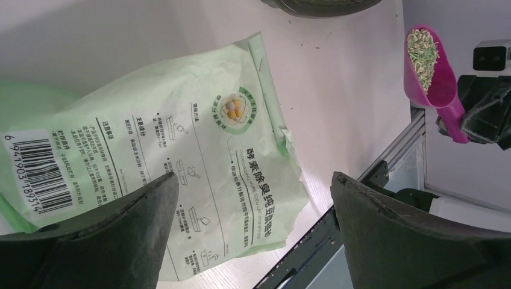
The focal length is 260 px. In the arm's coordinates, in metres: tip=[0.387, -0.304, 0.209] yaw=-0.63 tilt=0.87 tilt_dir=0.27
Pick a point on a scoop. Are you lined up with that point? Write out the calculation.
Scoop: at (440, 99)
Going straight down, the gripper lands at: (180, 140)
Gap right in the picture ≈ 0.305 m
Gap up in the picture ≈ 0.030 m
Picture right, in the arm's axes = (cos(yaw), sin(yaw)) = (cos(-0.63), sin(-0.63)) = (0.808, -0.589)
Picture up, in the arm's axes = (-sin(yaw), cos(yaw)) = (0.589, 0.808)
Move = gap right * picture right + gap up * picture up = 0.305 * (0.808, -0.589) + 0.030 * (0.589, 0.808) = (0.264, -0.155) m
Target = tip + move = (0.387, -0.304) + (0.264, -0.155) = (0.651, -0.459) m
Length of the move = sqrt(0.264^2 + (-0.155)^2) = 0.306 m
Lined up (within 0.02 m)? 0.306 >= 0.02, so no
